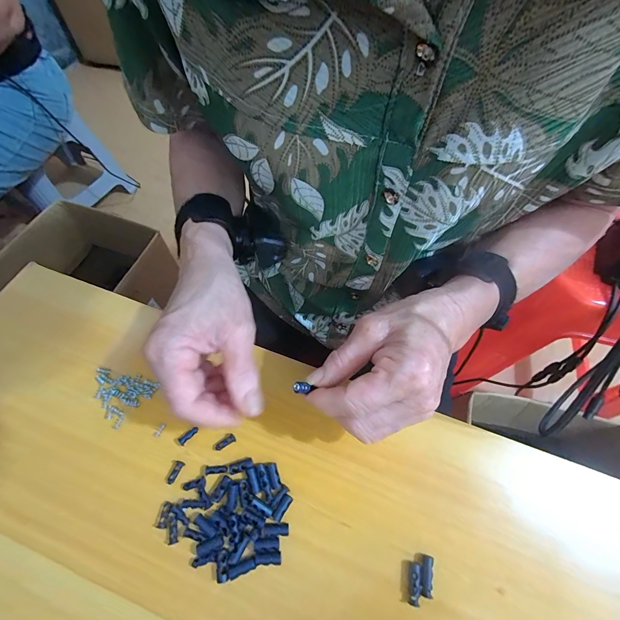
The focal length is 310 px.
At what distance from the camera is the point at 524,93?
0.149 meters

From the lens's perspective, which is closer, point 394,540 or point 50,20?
point 394,540

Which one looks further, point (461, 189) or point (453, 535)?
point (453, 535)

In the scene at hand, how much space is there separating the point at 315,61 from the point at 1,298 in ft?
1.212

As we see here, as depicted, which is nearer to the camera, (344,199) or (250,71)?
(250,71)

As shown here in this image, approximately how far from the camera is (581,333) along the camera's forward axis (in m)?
0.405

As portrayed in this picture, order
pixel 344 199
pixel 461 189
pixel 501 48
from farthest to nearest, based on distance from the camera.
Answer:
pixel 344 199 > pixel 461 189 > pixel 501 48

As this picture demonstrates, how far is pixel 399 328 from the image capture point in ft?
0.645

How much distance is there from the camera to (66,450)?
9.84 inches

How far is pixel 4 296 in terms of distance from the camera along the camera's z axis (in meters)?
0.314

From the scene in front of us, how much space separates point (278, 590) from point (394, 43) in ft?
1.108

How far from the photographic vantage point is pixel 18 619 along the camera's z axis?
0.727 feet

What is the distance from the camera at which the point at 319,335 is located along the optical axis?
362 millimetres

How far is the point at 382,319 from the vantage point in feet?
0.673

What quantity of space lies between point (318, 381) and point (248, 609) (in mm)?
161

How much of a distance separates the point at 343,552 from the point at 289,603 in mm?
48

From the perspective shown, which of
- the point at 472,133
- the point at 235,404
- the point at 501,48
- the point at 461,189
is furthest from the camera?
the point at 235,404

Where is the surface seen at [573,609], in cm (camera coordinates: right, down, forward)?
(18.4, 20.9, 21.5)

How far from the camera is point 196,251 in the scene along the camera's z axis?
23.8cm

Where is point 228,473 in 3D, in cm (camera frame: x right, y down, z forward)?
(-6.3, 12.8, 24.0)

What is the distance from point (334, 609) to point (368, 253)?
264 millimetres

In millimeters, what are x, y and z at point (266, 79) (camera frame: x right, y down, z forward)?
(-25, -130, 174)
